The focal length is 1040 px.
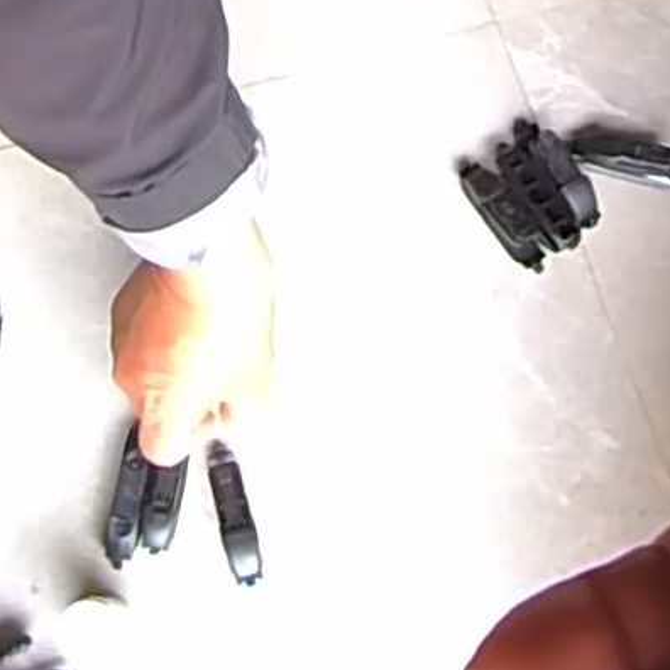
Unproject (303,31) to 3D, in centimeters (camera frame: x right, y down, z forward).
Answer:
(-2.1, -20.7, 70.0)

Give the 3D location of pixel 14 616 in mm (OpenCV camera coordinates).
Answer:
(-183, 161, 592)

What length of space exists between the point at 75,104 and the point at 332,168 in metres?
0.326

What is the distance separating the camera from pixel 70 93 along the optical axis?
370mm

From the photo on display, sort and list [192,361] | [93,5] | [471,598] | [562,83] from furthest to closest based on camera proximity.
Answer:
[562,83] > [471,598] > [192,361] > [93,5]

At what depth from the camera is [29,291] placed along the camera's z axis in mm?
644

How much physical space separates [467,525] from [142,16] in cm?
37.9

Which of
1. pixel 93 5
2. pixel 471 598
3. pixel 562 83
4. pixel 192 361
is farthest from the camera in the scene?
pixel 562 83

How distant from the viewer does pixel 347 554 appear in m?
0.621

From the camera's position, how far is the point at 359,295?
0.664 meters

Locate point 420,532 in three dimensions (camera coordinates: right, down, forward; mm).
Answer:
(50, 117, 629)

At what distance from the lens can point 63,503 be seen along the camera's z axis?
0.615 m

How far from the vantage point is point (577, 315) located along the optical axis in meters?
0.669

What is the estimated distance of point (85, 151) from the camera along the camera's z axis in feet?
1.341

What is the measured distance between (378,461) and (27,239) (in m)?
0.261

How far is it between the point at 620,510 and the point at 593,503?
1.6cm

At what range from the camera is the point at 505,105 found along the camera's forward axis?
0.697 metres

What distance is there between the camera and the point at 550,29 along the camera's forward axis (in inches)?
28.01

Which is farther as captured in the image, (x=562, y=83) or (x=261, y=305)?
(x=562, y=83)

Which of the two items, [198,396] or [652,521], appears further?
[652,521]

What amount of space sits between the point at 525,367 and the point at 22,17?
411 mm

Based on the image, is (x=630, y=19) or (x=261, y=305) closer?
(x=261, y=305)

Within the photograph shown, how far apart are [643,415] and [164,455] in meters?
0.297
